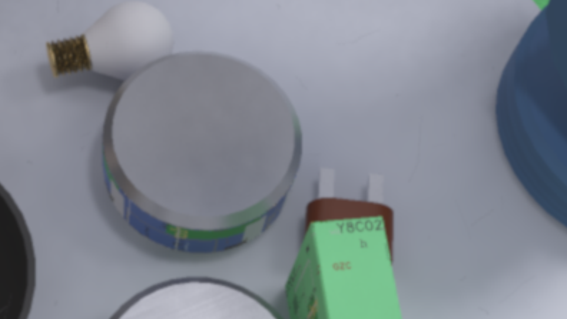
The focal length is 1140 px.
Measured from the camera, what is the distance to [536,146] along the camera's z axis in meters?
0.50

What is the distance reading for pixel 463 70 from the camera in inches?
21.70

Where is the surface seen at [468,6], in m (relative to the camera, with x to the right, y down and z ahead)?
(0.091, -0.075, 0.568)

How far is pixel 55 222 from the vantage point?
0.49 meters

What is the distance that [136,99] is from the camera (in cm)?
48.0

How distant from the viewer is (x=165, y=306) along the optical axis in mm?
442

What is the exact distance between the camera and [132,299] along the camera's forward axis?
1.457 ft

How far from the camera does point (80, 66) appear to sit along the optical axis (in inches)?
19.75

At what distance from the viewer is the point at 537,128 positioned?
50.2 cm

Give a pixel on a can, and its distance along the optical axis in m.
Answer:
[201, 150], 0.474 m
